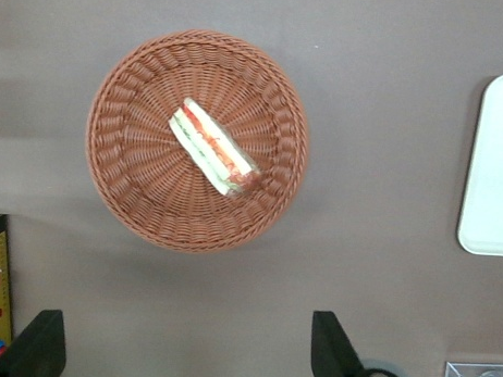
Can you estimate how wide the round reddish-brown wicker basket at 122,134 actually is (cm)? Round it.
Somewhere near 29 cm.
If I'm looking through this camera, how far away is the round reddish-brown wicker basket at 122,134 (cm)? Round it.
Roughly 59 cm from the viewpoint.
